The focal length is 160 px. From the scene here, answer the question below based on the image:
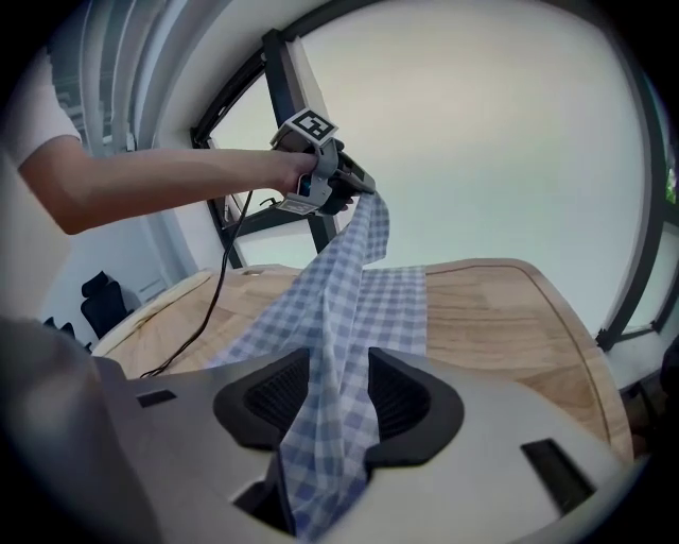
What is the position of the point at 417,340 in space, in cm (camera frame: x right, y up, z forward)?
(8.1, -7.0, 14.2)

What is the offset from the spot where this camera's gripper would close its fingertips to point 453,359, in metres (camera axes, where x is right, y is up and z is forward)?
(0.112, -0.027, 0.006)

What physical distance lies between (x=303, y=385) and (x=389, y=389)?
2.22 inches

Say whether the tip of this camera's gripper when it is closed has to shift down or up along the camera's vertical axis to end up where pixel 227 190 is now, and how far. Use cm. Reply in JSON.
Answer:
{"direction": "up", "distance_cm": 15.0}

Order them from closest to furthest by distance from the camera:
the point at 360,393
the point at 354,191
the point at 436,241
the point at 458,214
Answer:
1. the point at 360,393
2. the point at 354,191
3. the point at 458,214
4. the point at 436,241

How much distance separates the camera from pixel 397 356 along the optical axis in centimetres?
8.7

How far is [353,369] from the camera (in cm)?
13.2

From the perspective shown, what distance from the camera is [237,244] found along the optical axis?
3.807 feet

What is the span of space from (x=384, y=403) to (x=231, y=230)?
4.235 feet

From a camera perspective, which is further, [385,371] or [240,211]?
[240,211]

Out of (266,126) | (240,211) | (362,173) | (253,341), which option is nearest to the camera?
(253,341)

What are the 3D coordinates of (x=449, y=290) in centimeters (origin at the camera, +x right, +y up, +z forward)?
(15.8, -2.9, 19.5)

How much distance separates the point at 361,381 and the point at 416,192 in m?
0.605

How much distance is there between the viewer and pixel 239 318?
0.853 ft

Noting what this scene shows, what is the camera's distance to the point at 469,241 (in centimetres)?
49.3

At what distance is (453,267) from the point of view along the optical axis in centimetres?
24.2

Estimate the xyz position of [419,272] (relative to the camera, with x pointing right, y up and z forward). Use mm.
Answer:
(142, -5, 254)

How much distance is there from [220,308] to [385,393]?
0.373 metres

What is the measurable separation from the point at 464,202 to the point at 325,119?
52.7 centimetres

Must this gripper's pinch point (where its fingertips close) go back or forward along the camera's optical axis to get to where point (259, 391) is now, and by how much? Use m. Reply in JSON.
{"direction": "back", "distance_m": 0.049}

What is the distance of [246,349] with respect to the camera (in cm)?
18.5

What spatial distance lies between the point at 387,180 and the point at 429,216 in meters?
0.203

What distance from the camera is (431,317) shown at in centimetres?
16.6

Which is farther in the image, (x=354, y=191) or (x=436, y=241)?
(x=436, y=241)

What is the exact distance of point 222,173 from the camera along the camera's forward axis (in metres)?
0.145

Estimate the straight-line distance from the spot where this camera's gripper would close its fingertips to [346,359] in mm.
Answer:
54

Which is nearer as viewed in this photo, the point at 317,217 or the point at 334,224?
the point at 317,217
